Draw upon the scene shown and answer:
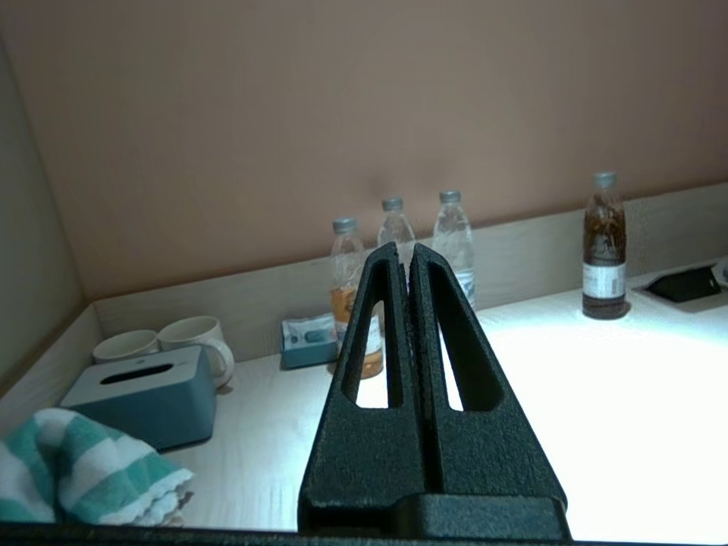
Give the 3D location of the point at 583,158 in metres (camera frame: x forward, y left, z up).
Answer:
(0.868, -0.385, 0.201)

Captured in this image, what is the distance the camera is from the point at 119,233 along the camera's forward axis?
727 millimetres

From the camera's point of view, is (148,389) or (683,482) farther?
(148,389)

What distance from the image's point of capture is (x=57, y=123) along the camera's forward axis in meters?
0.663

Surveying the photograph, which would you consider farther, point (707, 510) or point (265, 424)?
point (265, 424)

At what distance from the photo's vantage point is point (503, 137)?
82.4 centimetres

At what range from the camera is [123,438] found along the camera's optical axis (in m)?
0.478

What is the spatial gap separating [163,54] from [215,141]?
0.131 metres

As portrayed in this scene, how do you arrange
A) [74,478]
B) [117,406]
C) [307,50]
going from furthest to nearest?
[307,50]
[117,406]
[74,478]

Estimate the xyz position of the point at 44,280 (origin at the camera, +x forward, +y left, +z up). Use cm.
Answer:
(62.6, 41.3, -0.9)

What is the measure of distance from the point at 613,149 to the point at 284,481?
0.773m

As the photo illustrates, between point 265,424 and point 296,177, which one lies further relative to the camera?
point 296,177

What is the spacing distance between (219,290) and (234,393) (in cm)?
16.5

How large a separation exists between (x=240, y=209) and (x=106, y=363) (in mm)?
291

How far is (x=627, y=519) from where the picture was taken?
0.422m

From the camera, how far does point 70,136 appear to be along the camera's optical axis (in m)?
0.671

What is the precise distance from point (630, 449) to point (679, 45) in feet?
2.350

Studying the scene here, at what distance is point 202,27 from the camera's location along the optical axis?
67.4cm

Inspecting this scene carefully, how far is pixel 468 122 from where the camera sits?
2.632 ft

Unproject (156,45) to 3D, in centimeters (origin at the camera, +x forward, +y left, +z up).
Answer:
(66.6, 28.3, 31.0)

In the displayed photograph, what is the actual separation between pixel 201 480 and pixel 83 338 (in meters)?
0.281

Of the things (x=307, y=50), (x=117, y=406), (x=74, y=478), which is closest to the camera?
(x=74, y=478)

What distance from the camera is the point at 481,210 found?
2.804 feet
